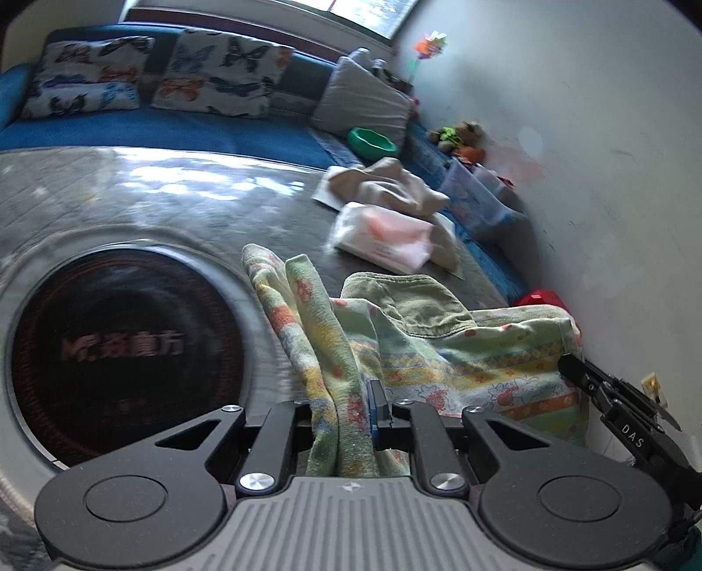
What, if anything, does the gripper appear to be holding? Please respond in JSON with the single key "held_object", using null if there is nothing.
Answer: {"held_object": "patterned cloth"}
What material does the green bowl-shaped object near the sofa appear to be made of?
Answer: Most likely plastic
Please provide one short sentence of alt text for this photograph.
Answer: A gripper holds a floral patterned cloth above a table in a room with a blue sofa.
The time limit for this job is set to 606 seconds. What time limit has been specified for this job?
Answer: The specified time limit is 606 seconds.
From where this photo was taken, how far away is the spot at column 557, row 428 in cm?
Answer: 21.2
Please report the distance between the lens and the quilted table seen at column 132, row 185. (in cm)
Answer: 33.4
